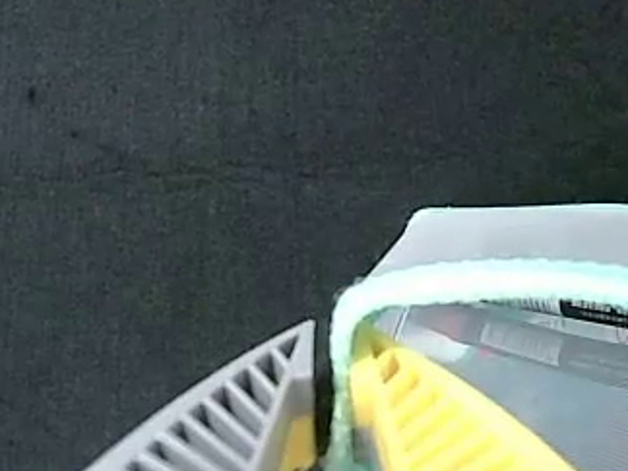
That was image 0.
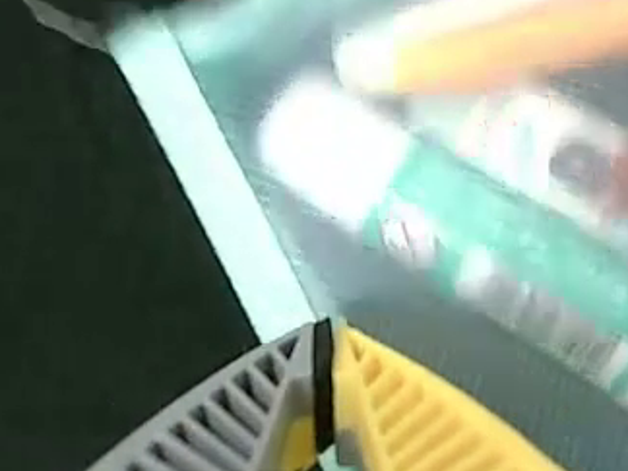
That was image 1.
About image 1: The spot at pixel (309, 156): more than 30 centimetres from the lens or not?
Nope

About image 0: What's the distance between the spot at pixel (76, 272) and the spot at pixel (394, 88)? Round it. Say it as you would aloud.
Eleven centimetres

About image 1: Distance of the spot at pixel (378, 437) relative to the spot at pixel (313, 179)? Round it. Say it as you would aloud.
Six centimetres

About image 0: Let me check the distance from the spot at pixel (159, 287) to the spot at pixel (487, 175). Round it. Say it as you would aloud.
Eleven centimetres

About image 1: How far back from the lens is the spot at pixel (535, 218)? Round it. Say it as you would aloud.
Fifteen centimetres

